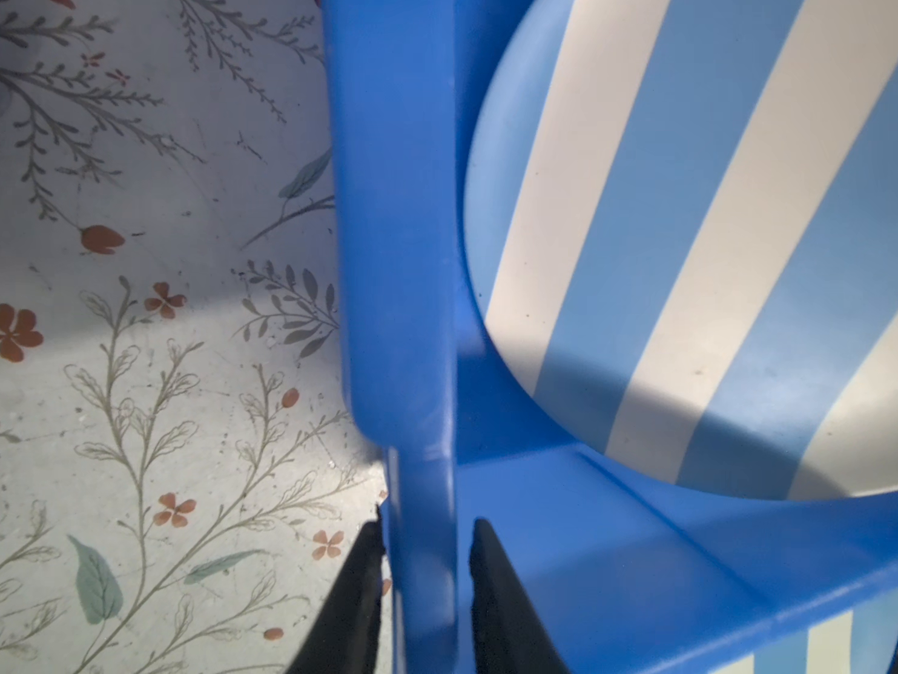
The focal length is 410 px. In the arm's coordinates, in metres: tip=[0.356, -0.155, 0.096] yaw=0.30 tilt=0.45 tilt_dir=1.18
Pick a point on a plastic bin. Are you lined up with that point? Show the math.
Plastic bin: pixel (666, 576)
Going straight down, the gripper lands at: (419, 547)
Error right in the picture ≈ 0.081 m
Error up in the picture ≈ -0.030 m
Picture right, in the arm's axes = (cos(yaw), sin(yaw)) = (cos(0.30), sin(0.30)) = (0.955, 0.296)
Picture up, in the arm's axes = (-sin(yaw), cos(yaw)) = (-0.296, 0.955)
Move = error right · picture right + error up · picture up = 0.081 · (0.955, 0.296) + (-0.030) · (-0.296, 0.955) = (0.086, -0.005) m
Target = tip + move = (0.356, -0.155) + (0.086, -0.005) = (0.442, -0.160) m
Distance to move = √(0.086² + (-0.005)²) = 0.086 m
Lined up (within 0.02 m)? 0.086 ≥ 0.02, so no
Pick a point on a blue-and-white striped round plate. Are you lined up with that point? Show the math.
Blue-and-white striped round plate: pixel (735, 213)
Going straight down, the gripper lands at: (419, 547)
Error right in the picture ≈ 0.108 m
Error up in the picture ≈ 0.074 m
Picture right, in the arm's axes = (cos(yaw), sin(yaw)) = (cos(0.30), sin(0.30)) = (0.955, 0.296)
Picture up, in the arm's axes = (-sin(yaw), cos(yaw)) = (-0.296, 0.955)
Move = error right · picture right + error up · picture up = 0.108 · (0.955, 0.296) + 0.074 · (-0.296, 0.955) = (0.081, 0.103) m
Target = tip + move = (0.356, -0.155) + (0.081, 0.103) = (0.437, -0.052) m
Distance to move = √(0.081² + 0.103²) = 0.131 m
Lined up (within 0.02 m)? 0.131 ≥ 0.02, so no
